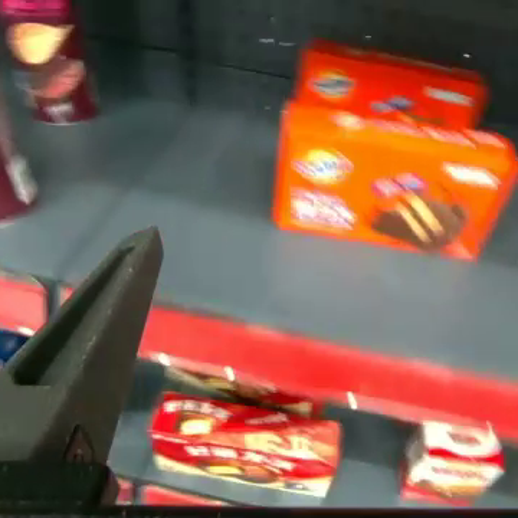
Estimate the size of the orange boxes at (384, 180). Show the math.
True span ≈ 16.5 cm
Endpoints: (278, 163), (506, 200)
Apparent span = √((506 - 278)² + (200 - 163)²) = 231 px
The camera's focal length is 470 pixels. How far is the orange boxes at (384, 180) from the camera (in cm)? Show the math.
Distance = focal length × true span / apparent span = 470 × 16.5 / 231 = 33.6 cm
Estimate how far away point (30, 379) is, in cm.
7.7
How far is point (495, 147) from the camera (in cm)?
32.6
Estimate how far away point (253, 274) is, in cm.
34.9
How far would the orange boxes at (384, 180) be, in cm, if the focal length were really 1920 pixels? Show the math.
Distance = focal length × true span / apparent span = 1920 × 16.5 / 231 = 137.1 cm
